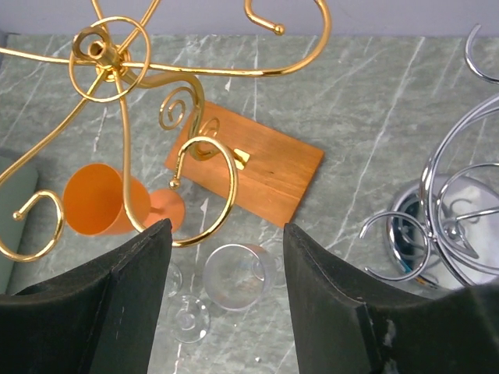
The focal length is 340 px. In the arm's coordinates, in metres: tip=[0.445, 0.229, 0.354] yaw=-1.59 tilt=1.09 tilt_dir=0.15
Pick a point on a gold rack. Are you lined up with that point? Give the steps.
Gold rack: at (107, 56)
Going straight down, the gripper lands at: (309, 244)
Offset right in the image ≈ -0.079 m
Offset up in the image ≈ 0.104 m
Image right, in the arm's axes = (cos(yaw), sin(yaw)) = (cos(-1.59), sin(-1.59)) = (-0.019, -1.000)
Image up, in the arm's axes = (-sin(yaw), cos(yaw)) = (1.000, -0.019)
Move = offset right × image right + offset up × image up = -0.079 × (-0.019, -1.000) + 0.104 × (1.000, -0.019) = (0.106, 0.077) m
Target = tip + move = (0.445, 0.229) + (0.106, 0.077) = (0.551, 0.306) m
Distance to move = √(0.106² + 0.077²) = 0.131 m
Lined up (within 0.02 m)? 0.131 ≥ 0.02, so no
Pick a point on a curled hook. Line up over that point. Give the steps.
Curled hook: at (415, 273)
Going straight down, the gripper lands at: (309, 244)
Offset right in the image ≈ 0.128 m
Offset up in the image ≈ -0.035 m
Image right, in the arm's axes = (cos(yaw), sin(yaw)) = (cos(-1.59), sin(-1.59)) = (-0.019, -1.000)
Image up, in the arm's axes = (-sin(yaw), cos(yaw)) = (1.000, -0.019)
Move = offset right × image right + offset up × image up = 0.128 × (-0.019, -1.000) + (-0.035) × (1.000, -0.019) = (-0.037, -0.127) m
Target = tip + move = (0.445, 0.229) + (-0.037, -0.127) = (0.408, 0.102) m
Distance to move = √((-0.037)² + (-0.127)²) = 0.132 m
Lined up before moving (within 0.02 m)? 0.132 ≥ 0.02, so no
